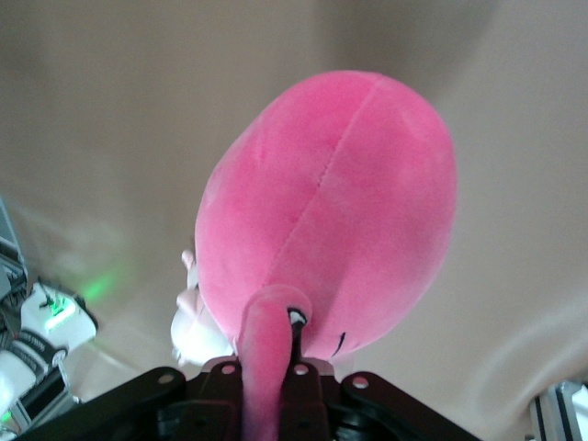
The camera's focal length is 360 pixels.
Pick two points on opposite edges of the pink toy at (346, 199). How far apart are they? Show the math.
Actual size ≈ 14.9 cm
Edges: (219, 327), (434, 112)
Size in the image = sqrt((434 - 219)^2 + (327 - 112)^2) = 304 px
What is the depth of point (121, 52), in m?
0.48
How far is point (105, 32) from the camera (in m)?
0.47
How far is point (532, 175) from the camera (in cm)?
36.0
